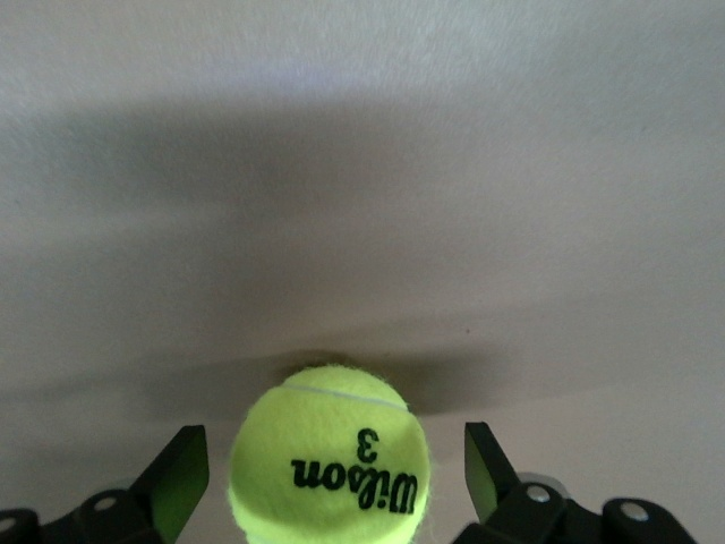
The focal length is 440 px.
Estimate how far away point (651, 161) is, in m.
0.146
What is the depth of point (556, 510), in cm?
9.9
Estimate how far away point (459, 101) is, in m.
0.136
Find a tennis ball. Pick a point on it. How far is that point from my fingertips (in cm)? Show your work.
Where the fingertips would meet: at (336, 433), depth ≈ 16.4 cm
Tennis ball: at (331, 467), depth ≈ 12.2 cm
Forward = object depth - fingertip depth = 12.2 - 16.4 = -4.2 cm
Right of the fingertips ≈ 0.1 cm
Down from the fingertips ≈ -0.6 cm
Total distance = sqrt(forward^2 + right^2 + down^2) = sqrt((-4.2)^2 + 0.1^2 + (-0.6)^2) = 4.2 cm
